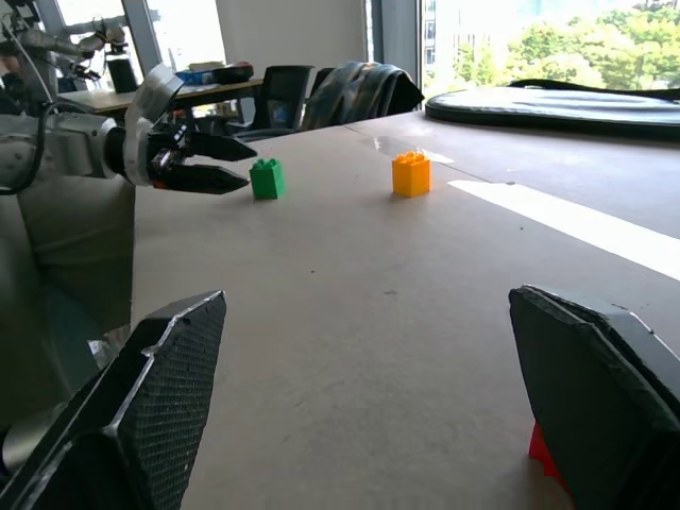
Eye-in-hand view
> Jaw opening for the yellow cube in cm? Round it.
approx. 4 centimeters
